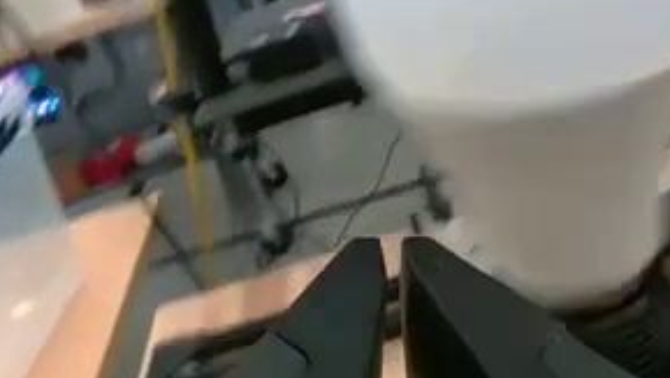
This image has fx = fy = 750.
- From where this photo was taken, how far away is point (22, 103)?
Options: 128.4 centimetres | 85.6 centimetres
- 85.6 centimetres
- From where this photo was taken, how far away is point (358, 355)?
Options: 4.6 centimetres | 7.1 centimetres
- 7.1 centimetres
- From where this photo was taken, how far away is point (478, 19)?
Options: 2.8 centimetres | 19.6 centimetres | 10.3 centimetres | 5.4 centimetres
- 10.3 centimetres
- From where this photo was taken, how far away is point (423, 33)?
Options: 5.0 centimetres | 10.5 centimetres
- 10.5 centimetres
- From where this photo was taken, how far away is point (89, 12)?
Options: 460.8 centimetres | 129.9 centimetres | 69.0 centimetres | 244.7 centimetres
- 244.7 centimetres
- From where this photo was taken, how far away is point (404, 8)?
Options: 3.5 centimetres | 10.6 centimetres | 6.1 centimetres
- 10.6 centimetres
